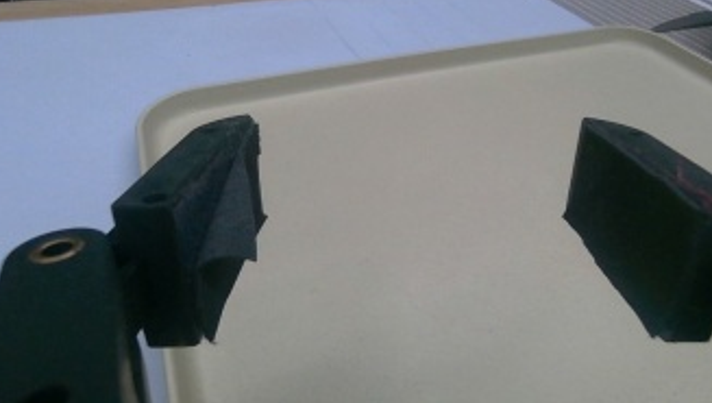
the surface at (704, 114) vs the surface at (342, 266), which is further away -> surface at (704, 114)
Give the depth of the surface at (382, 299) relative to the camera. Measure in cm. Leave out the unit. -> 19.0
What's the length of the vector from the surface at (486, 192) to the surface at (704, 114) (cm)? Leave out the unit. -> 18.3
